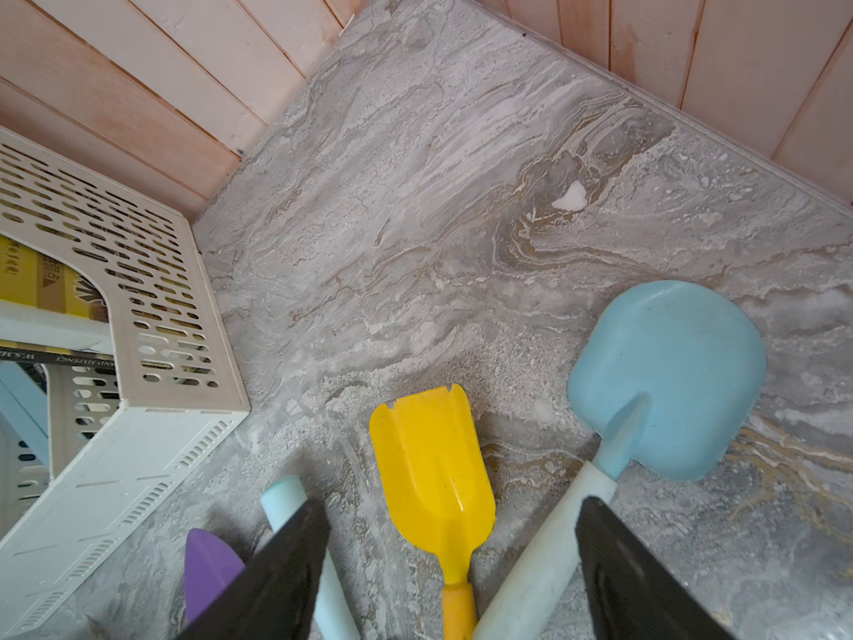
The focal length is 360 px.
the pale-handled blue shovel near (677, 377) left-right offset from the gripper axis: 111 millimetres right
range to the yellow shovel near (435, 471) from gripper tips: 134 millimetres
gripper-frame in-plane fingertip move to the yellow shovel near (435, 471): 15 millimetres left; 93 millimetres down
